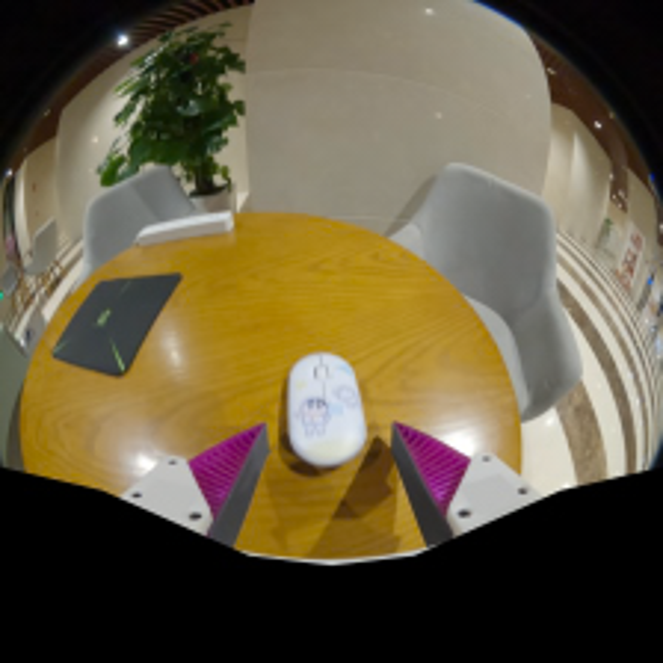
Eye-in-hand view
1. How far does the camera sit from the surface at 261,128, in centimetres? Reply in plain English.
The surface at 261,128 appears at a camera distance of 65.4 cm.
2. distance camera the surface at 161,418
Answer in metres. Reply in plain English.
In camera coordinates, the surface at 161,418 has a depth of 0.200 m.
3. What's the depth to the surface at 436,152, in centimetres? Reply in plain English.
The surface at 436,152 has a depth from the camera of 76.8 cm.
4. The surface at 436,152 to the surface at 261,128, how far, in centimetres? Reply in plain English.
The distance separating the surface at 436,152 and the surface at 261,128 is roughly 65.7 cm.
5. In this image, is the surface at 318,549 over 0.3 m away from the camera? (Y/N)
N.
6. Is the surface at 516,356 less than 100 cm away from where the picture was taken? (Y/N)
Y.
